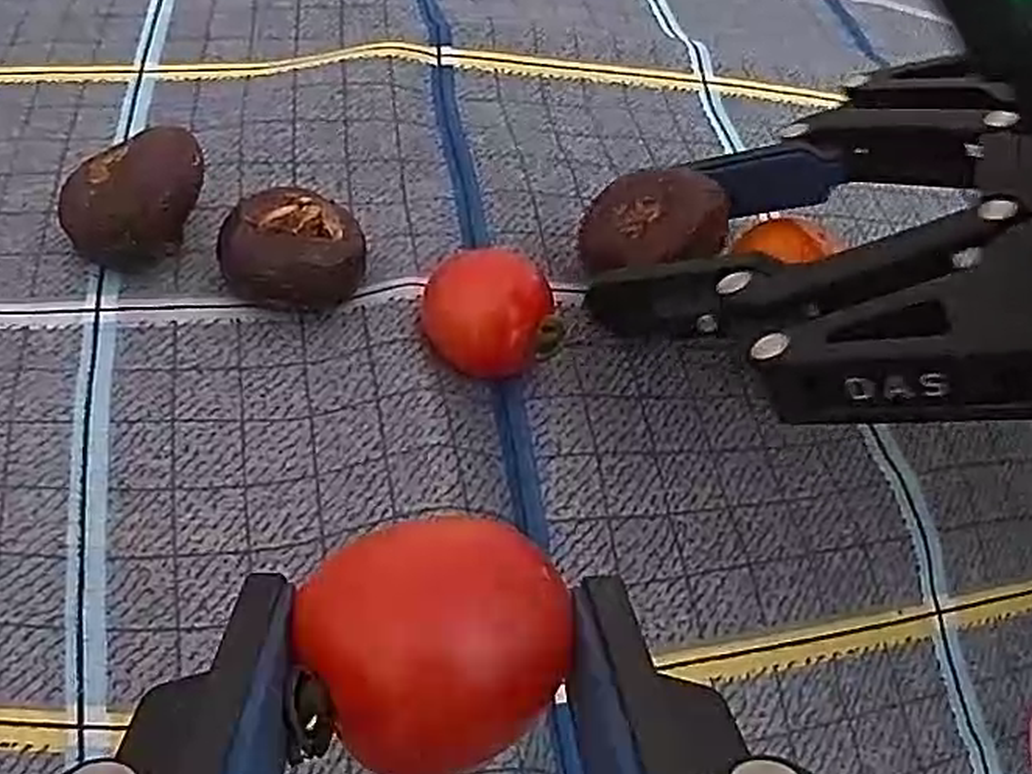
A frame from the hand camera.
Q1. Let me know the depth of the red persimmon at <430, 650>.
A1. roughly 10cm

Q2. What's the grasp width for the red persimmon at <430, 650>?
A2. roughly 3cm

